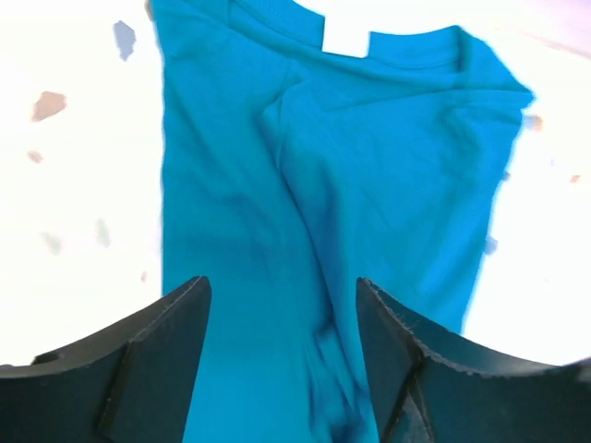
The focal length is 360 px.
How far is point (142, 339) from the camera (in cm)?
8.3
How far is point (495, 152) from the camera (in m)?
0.257
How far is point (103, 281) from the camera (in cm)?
20.2
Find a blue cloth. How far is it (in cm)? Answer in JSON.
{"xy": [319, 170], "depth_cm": 21.5}
